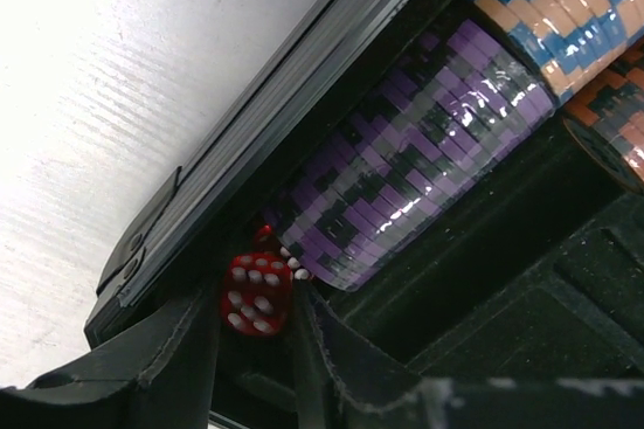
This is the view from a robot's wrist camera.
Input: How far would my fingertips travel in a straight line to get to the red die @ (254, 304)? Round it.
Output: 1 cm
